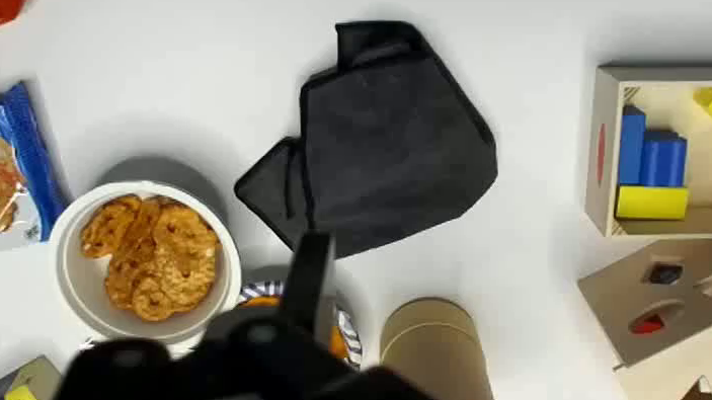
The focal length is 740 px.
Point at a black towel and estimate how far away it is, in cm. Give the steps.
Pixel: (387, 168)
Edge pixels: (282, 240), (447, 71)
Size in the image = sqrt((447 - 282)**2 + (240 - 71)**2) = 236 px
Actual size ~ 20.7 cm
Distance = focal length * actual size / size in the image = 740 * 20.7 / 236 = 64.9 cm
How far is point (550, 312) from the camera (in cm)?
70.2
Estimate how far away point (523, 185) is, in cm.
66.0
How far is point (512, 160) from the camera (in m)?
0.652
